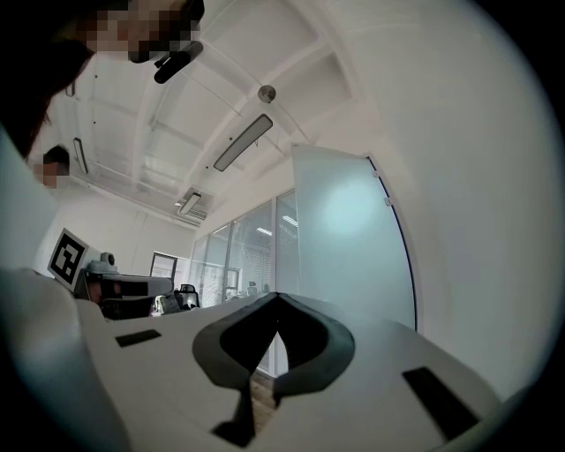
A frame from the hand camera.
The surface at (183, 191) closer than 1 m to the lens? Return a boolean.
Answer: false
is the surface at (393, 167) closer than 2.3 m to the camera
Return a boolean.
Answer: true
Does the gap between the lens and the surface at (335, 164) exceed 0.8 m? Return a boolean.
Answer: true
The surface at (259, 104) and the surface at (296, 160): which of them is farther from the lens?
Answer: the surface at (259, 104)
